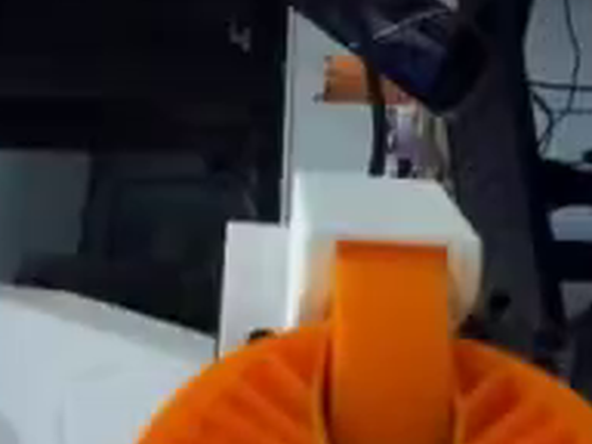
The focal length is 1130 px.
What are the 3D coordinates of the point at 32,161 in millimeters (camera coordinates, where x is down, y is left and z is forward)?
(-180, 802, 3523)

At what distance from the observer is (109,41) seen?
11.704 ft

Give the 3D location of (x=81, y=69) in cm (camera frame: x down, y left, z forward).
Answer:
(-45.9, 64.5, 349.6)

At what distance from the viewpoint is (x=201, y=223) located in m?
3.44

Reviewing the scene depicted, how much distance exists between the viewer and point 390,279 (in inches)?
5.73

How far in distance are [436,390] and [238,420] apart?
0.082 ft

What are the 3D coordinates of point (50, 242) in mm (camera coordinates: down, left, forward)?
(63, 718, 3374)

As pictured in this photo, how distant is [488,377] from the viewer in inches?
5.62

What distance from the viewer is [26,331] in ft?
1.07

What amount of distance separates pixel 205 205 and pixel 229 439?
11.031 feet

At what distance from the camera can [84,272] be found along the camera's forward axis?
1.185 ft

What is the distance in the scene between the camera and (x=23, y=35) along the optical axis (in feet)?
11.66

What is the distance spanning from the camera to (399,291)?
0.14 m

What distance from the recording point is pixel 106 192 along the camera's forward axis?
11.431 feet
